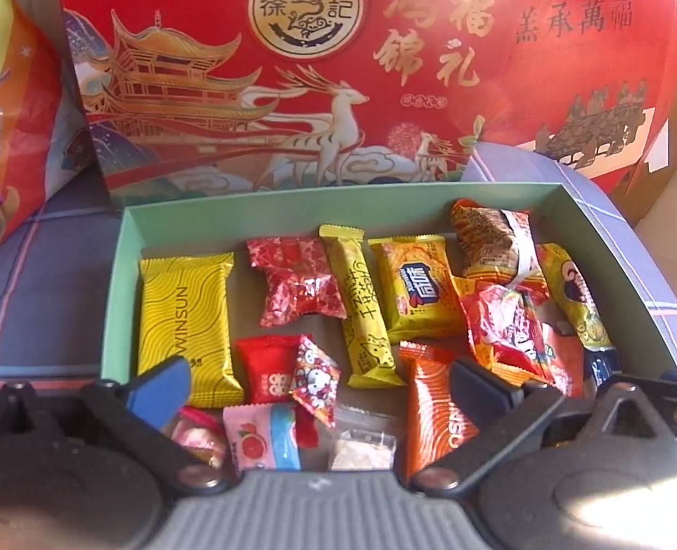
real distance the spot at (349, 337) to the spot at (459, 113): 20cm.
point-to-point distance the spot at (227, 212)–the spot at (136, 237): 7cm.
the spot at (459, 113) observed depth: 30cm.
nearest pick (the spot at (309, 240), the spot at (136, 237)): The spot at (136, 237).
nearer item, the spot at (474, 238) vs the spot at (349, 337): The spot at (349, 337).
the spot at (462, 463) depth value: 7cm.
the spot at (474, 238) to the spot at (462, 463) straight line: 27cm.
